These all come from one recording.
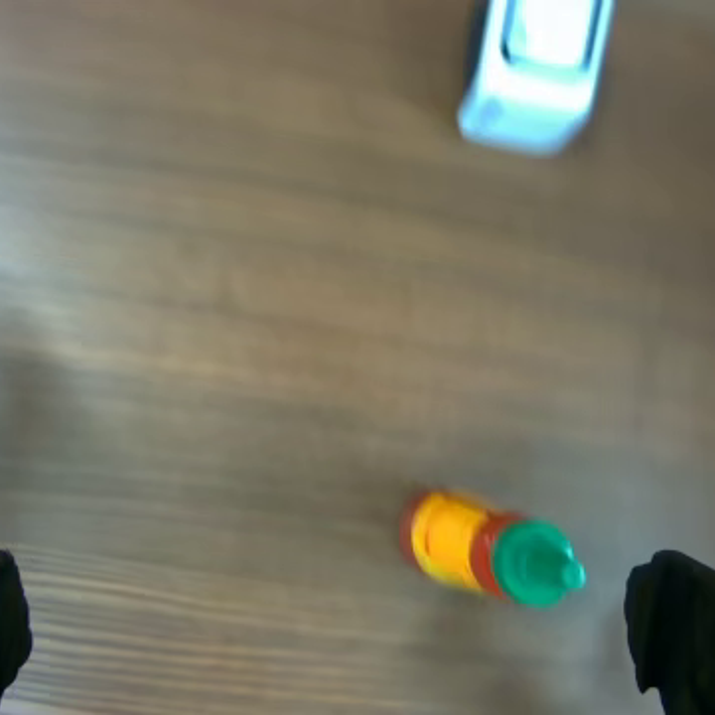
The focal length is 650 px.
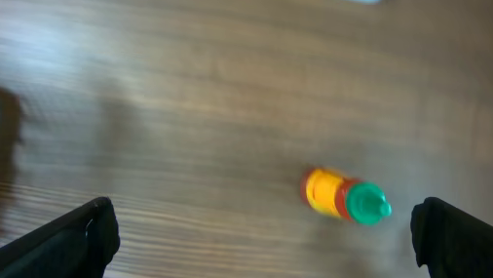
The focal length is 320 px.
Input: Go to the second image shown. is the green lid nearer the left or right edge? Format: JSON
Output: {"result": "right"}
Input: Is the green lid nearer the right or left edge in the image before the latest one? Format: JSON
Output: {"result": "right"}
